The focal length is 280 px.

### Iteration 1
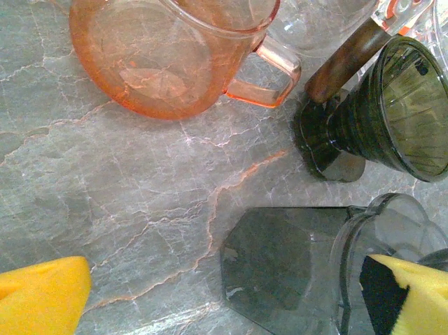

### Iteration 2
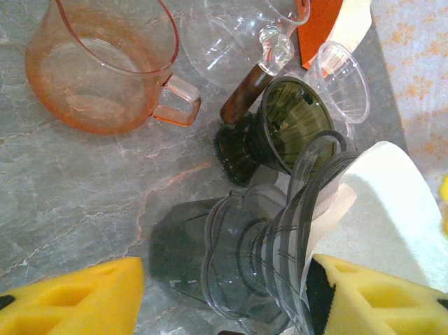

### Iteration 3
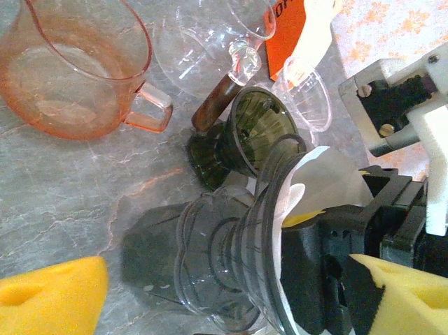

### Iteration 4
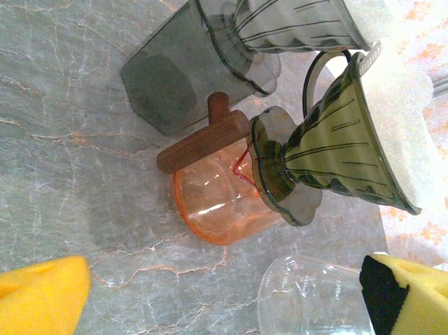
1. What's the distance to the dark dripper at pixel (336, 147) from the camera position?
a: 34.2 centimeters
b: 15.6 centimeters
b: 15.6 centimeters
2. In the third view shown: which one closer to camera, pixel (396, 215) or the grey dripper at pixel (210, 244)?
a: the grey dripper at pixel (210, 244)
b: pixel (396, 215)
b: pixel (396, 215)
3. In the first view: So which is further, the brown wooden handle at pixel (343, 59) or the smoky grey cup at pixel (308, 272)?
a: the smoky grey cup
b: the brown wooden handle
b: the brown wooden handle
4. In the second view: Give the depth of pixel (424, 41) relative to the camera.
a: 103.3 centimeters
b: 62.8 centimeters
b: 62.8 centimeters
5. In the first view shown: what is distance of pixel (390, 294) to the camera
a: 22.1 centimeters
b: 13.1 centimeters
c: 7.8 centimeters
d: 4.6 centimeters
c: 7.8 centimeters
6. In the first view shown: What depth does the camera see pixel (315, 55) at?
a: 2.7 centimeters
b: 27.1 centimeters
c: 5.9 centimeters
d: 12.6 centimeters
b: 27.1 centimeters
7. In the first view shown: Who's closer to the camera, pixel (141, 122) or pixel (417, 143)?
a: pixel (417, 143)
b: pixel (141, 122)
b: pixel (141, 122)
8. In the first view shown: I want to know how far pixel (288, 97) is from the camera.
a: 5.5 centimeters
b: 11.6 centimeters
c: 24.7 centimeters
c: 24.7 centimeters
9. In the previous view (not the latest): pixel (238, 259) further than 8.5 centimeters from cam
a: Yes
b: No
a: Yes
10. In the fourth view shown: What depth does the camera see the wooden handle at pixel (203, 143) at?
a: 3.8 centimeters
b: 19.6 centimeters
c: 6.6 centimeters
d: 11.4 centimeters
b: 19.6 centimeters
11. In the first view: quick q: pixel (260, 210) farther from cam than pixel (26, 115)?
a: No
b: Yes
b: Yes
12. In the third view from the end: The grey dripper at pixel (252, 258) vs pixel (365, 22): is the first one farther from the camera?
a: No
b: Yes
a: No
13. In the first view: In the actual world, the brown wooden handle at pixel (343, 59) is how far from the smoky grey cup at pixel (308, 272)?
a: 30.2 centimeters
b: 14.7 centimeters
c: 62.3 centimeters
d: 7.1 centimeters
b: 14.7 centimeters
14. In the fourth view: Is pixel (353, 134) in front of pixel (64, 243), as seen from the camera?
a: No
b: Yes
b: Yes
